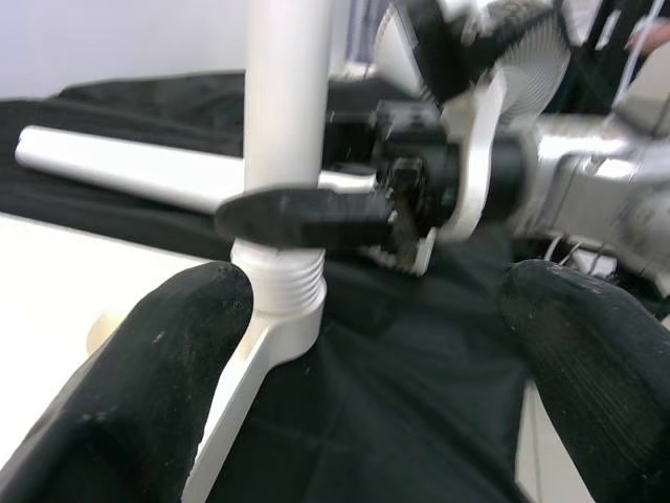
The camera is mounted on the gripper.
point x=431, y=394 camera range: 21.6 cm
range to point x=170, y=216: 32.6 cm
nearer to lens (point x=513, y=181 / point x=206, y=122): point x=513, y=181
depth to point x=607, y=214: 19.4 cm
depth to point x=140, y=153: 33.6 cm
